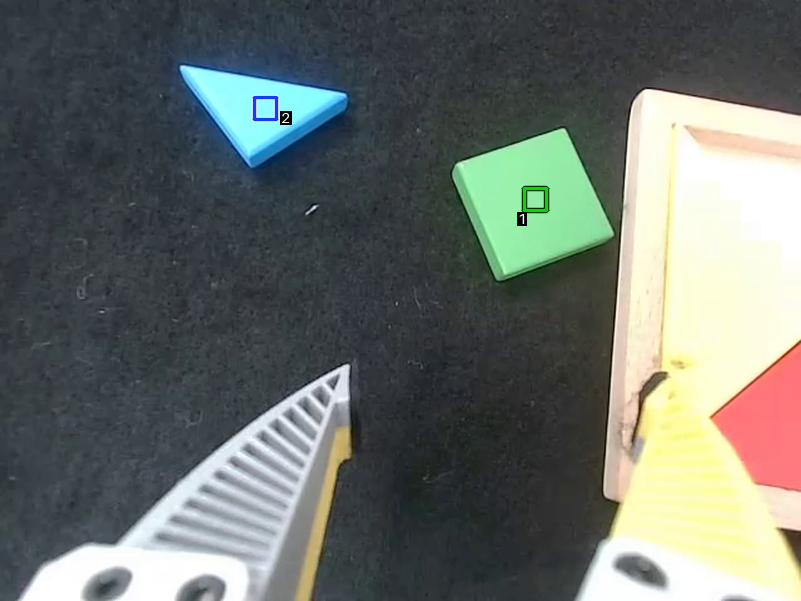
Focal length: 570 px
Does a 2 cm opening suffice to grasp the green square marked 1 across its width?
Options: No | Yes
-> No
